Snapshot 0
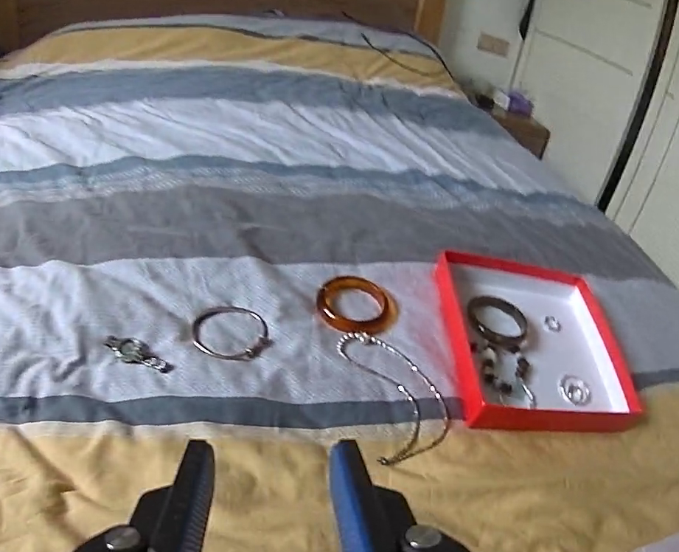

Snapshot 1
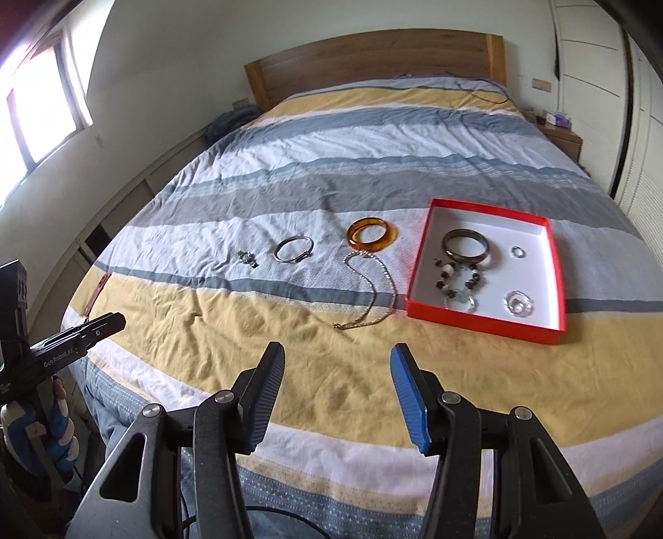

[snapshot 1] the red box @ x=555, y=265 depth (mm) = 256
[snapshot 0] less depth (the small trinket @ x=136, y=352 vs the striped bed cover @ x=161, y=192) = small trinket
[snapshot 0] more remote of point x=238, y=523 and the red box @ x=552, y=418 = red box @ x=552, y=418
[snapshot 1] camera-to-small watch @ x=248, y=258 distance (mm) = 438
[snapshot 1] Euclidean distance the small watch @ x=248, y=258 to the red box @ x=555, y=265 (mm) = 496
